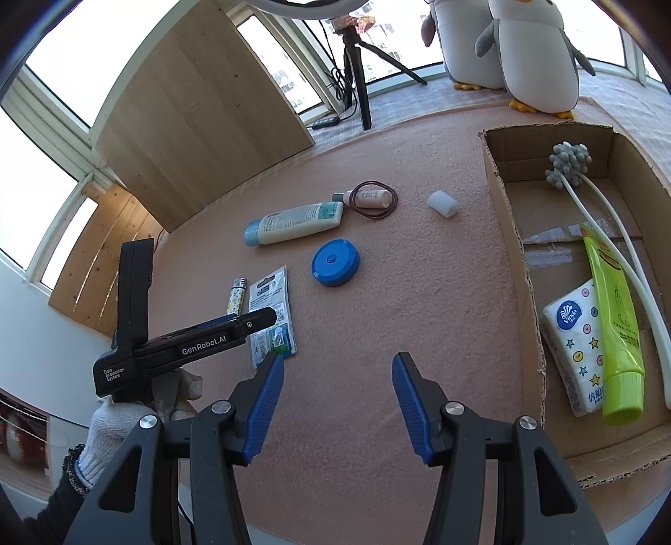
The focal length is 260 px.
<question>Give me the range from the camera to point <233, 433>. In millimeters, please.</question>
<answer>Around 68mm</answer>
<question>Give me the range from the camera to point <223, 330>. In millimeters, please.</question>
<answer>Around 177mm</answer>
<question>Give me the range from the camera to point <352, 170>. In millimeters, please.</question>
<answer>Around 333mm</answer>
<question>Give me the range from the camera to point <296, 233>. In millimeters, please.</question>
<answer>Around 299mm</answer>
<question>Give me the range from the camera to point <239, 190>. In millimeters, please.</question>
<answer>Around 514mm</answer>
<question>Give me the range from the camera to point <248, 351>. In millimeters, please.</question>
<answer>Around 275mm</answer>
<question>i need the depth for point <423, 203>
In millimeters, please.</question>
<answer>Around 247mm</answer>
